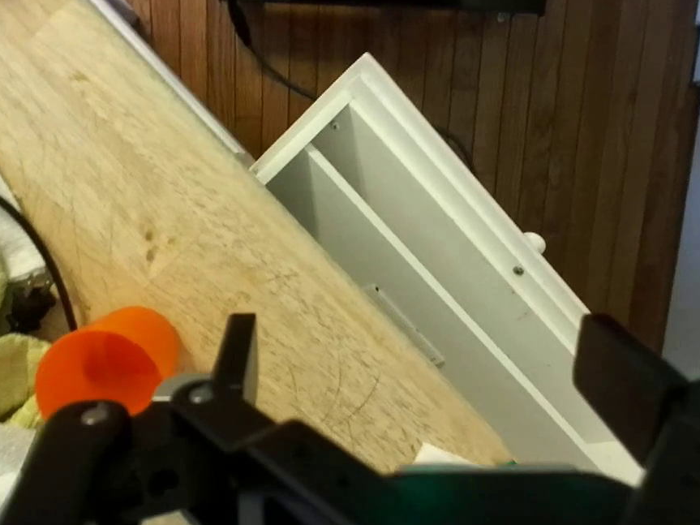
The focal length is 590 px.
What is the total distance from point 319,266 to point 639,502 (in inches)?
13.72

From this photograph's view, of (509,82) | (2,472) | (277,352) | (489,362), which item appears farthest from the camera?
(509,82)

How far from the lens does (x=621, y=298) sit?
5.072 ft

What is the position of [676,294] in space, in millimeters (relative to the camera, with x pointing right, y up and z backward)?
(815, -82, -1561)

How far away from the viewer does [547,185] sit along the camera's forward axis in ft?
4.81

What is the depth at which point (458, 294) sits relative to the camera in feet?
1.96

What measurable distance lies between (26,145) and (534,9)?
120.9 centimetres

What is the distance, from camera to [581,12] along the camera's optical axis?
1394 millimetres

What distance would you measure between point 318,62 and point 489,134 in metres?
0.43

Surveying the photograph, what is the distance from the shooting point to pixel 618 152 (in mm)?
1474

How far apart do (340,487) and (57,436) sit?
5.1 cm

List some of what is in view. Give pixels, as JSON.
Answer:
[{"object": "small round knob", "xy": [535, 240]}]

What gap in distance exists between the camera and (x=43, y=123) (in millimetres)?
380

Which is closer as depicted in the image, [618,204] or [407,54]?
[407,54]

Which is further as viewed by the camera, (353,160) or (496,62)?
(496,62)

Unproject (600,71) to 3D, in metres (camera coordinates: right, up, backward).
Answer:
(0.577, 0.442, -1.429)

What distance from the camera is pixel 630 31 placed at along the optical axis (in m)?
1.42

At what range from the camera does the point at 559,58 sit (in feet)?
4.62
